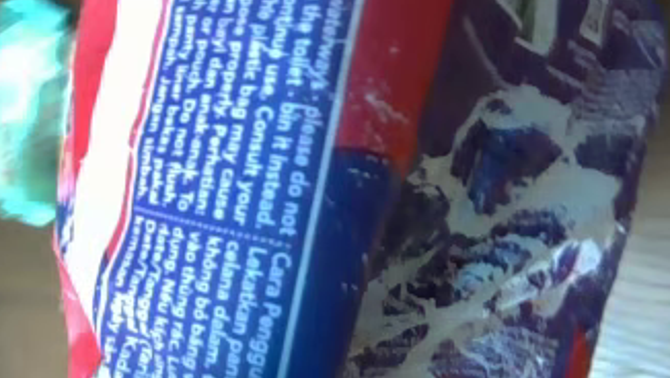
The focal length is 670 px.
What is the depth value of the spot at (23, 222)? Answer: Approximately 37.4 centimetres
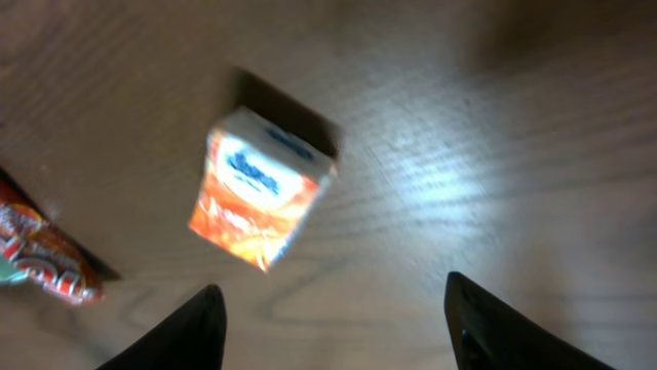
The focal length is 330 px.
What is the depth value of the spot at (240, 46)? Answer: Approximately 14.4 centimetres
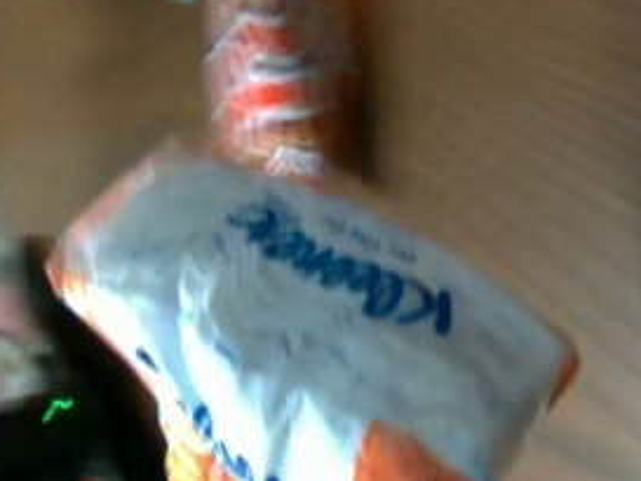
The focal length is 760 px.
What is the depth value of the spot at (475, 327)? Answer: Approximately 7.5 centimetres
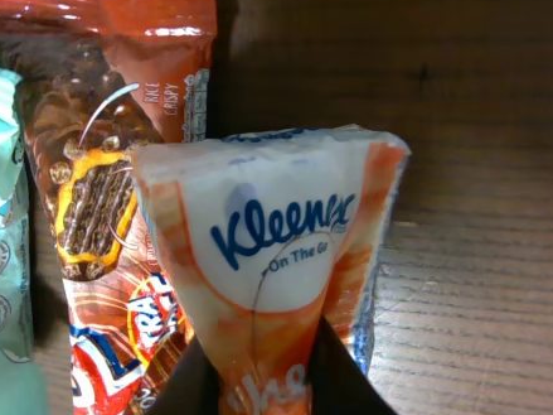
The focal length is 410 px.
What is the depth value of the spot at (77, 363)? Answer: Approximately 9.1 centimetres
